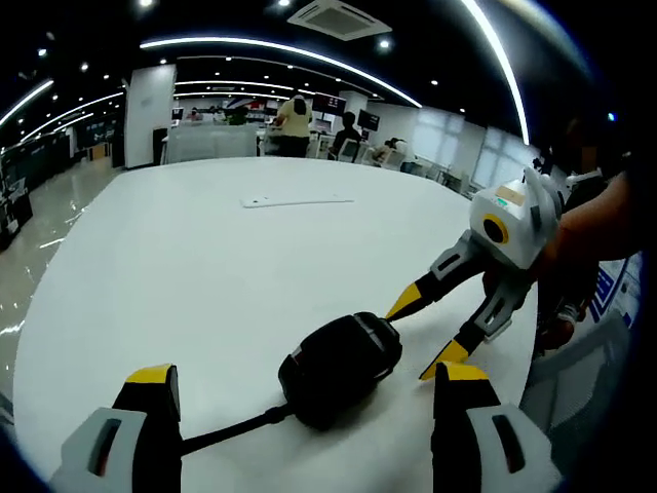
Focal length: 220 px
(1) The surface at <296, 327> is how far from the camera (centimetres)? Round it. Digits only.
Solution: 22
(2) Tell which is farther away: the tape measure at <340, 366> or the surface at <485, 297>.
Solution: surface at <485, 297>
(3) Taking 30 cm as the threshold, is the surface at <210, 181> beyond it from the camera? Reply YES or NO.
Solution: YES
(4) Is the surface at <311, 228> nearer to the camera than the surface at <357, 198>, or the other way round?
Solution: surface at <311, 228>
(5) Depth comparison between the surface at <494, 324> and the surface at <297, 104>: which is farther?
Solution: surface at <297, 104>
